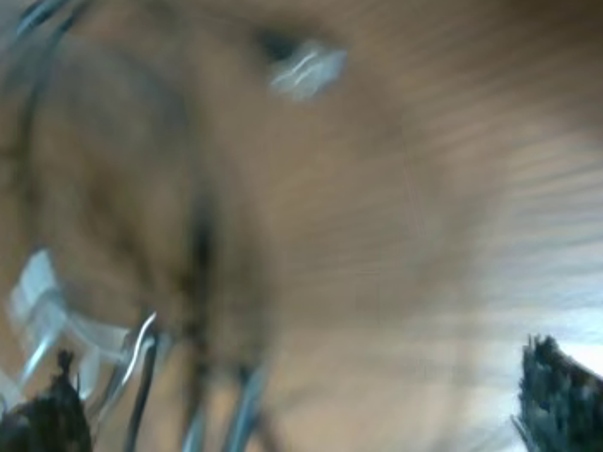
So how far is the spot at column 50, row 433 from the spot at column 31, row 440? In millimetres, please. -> 5mm
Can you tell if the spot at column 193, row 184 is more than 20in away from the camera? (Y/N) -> N
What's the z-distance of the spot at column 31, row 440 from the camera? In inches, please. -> 3.1in
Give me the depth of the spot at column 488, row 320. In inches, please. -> 6.7in
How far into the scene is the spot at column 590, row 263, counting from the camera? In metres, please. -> 0.149m
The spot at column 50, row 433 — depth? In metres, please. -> 0.084m
